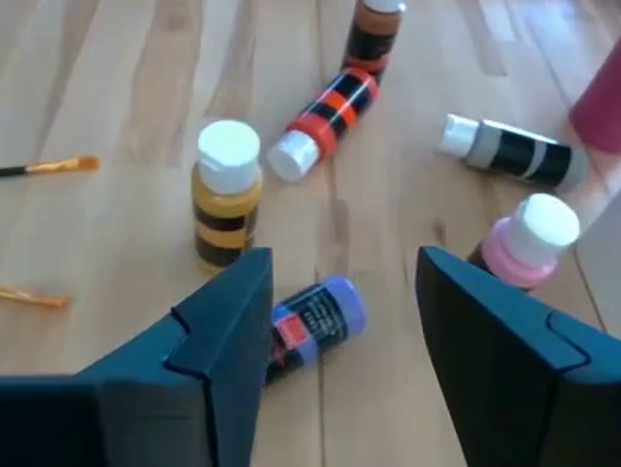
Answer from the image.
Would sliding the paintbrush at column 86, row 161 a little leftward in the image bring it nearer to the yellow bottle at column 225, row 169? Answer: no
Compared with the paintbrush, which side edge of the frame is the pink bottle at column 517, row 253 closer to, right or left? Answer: right
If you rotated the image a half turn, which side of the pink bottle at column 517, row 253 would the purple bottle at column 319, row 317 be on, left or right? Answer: right
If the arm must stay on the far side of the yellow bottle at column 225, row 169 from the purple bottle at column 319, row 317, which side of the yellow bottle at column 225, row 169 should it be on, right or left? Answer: left
